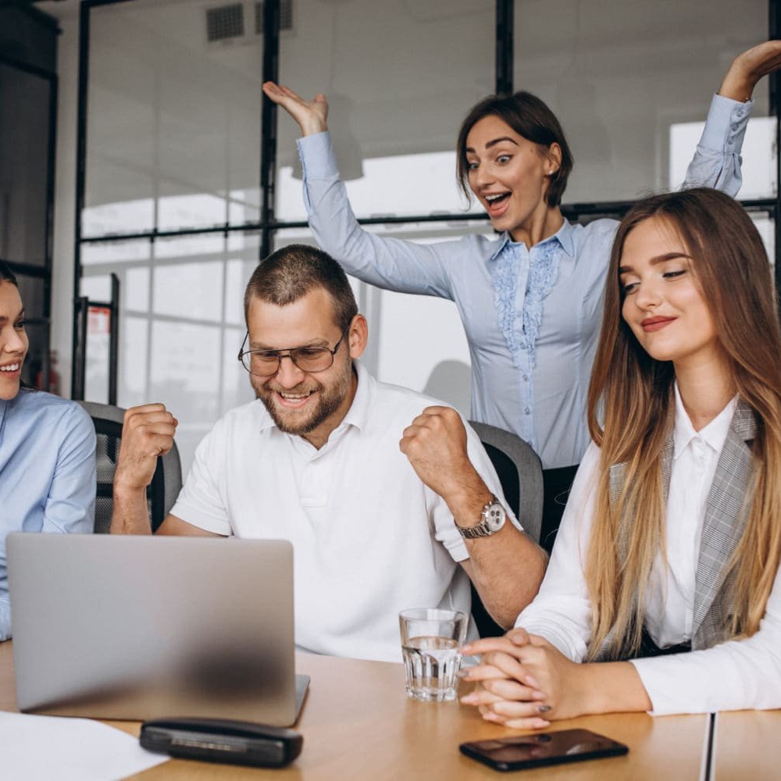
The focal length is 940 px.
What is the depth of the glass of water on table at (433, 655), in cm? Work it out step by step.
Edge pixels: (433, 608), (433, 701)
Actual size ~ 11.4 cm
Size in pixels = 701 - 608 = 93 px
Distance from the camera = focal length * actual size / size in pixels = 940 * 11.4 / 93 = 115.2 cm
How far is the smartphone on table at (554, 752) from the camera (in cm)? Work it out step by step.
Edge pixels: (471, 758), (617, 741)
Actual size ~ 15.0 cm
Size in pixels = sqrt((617 - 471)**2 + (758 - 741)**2) = 147 px
Distance from the camera = focal length * actual size / size in pixels = 940 * 15.0 / 147 = 95.9 cm
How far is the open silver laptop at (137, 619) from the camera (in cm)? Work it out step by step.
Edge pixels: (12, 624), (294, 634)
Actual size ~ 31.1 cm
Size in pixels = sqrt((294 - 12)**2 + (634 - 624)**2) = 282 px
Distance from the camera = focal length * actual size / size in pixels = 940 * 31.1 / 282 = 103.7 cm
